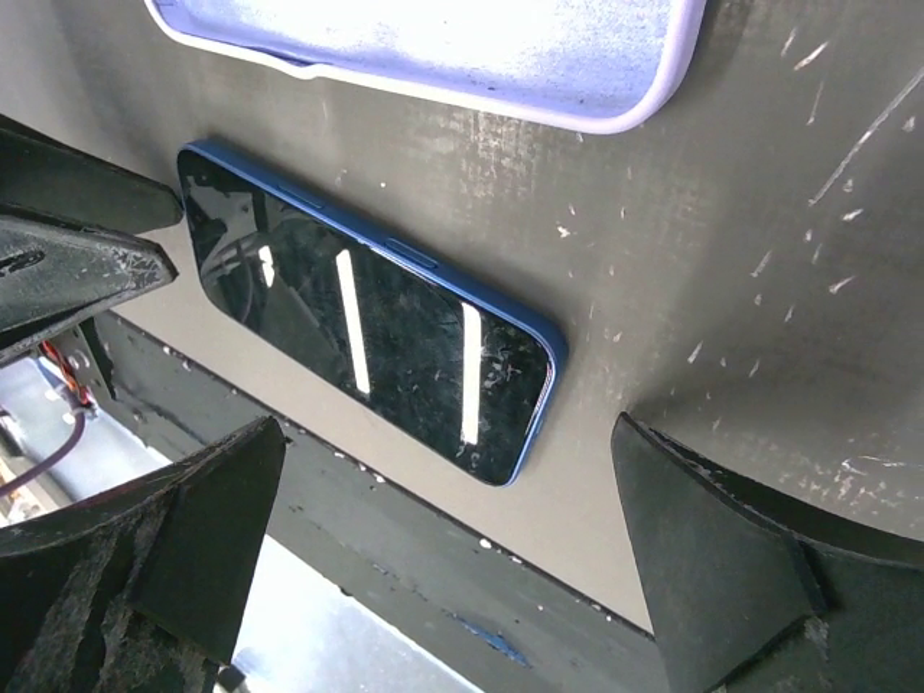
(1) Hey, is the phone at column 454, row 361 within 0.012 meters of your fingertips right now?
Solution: no
